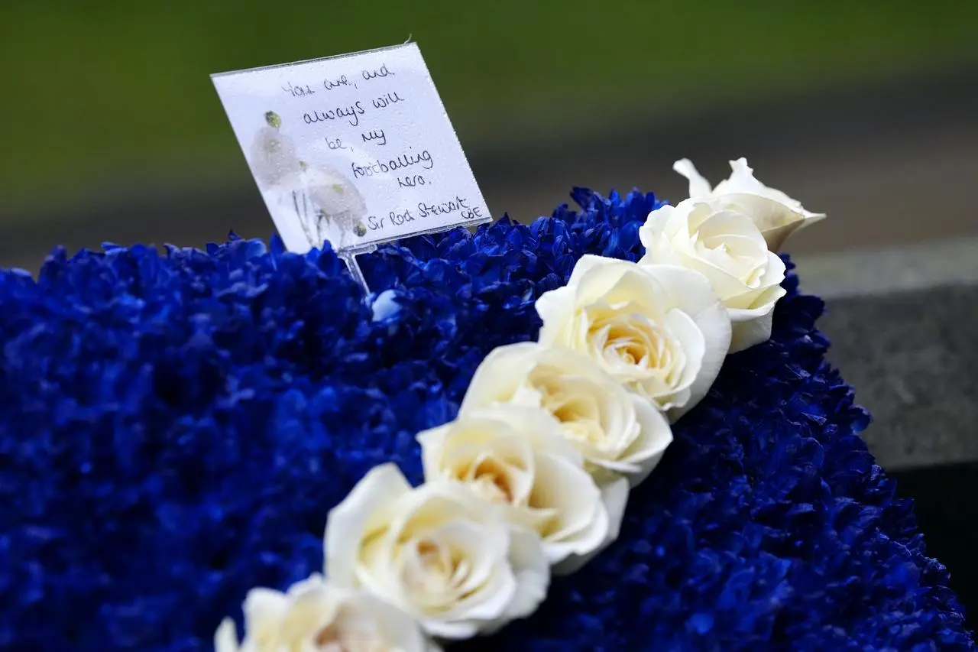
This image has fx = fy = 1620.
1. Before I go further, how long is the white rose bud at column 435, row 554 (millimetres)?
Looks like 78 mm.
2. Please work out how wide the handwritten note card at column 351, row 149 is. I need it in millimetres.
About 93 mm.
3. Is it the white rose bud at column 435, row 554 or the handwritten note card at column 351, row 149 that's closer to the camera?
The nearer one is the white rose bud.
4. Please determine how far apart the white rose bud at column 435, row 554 and the handwritten note card at column 351, row 149 are. I need it in millimetres.
They're about 202 mm apart.
